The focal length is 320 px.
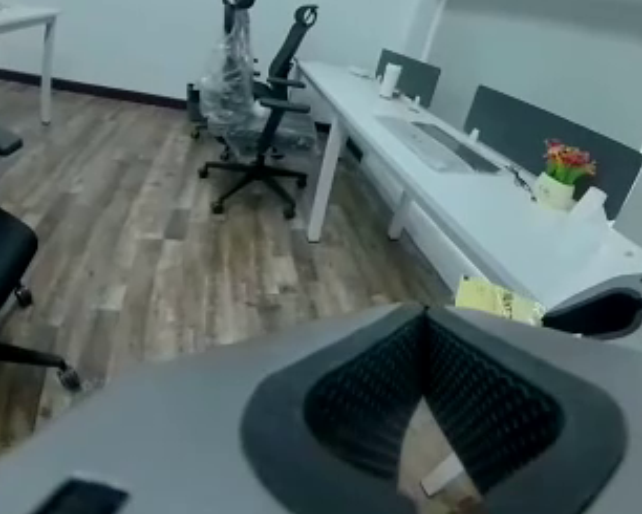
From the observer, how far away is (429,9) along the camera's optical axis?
68.12 inches

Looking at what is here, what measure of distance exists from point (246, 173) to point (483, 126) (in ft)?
4.41

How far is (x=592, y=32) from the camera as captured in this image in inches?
30.56

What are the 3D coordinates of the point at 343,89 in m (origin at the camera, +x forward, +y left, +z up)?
(1.480, -0.078, 0.845)

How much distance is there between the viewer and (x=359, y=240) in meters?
1.81

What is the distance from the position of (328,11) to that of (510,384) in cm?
304.6

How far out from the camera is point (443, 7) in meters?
1.71

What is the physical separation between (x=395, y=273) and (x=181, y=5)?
2605mm

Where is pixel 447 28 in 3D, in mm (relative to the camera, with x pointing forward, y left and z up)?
(1702, -827, 1589)

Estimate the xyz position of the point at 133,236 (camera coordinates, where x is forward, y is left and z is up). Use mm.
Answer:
(1450, 847, 53)

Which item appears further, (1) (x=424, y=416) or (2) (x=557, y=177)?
(1) (x=424, y=416)

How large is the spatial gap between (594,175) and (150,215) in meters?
1.88

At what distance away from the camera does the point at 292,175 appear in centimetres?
202.9

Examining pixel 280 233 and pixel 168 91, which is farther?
pixel 168 91

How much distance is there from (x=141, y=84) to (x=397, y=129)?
8.386ft

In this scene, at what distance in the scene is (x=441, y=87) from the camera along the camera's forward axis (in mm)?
1831

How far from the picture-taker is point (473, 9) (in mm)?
1444

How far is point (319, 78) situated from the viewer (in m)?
1.61

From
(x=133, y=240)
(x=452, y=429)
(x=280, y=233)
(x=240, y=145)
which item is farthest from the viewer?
(x=280, y=233)

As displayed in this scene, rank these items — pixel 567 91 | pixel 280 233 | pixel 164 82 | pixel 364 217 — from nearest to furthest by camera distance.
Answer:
pixel 567 91 → pixel 280 233 → pixel 364 217 → pixel 164 82

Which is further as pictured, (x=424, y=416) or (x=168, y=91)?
(x=168, y=91)

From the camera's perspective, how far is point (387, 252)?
5.804ft

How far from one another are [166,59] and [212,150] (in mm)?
995
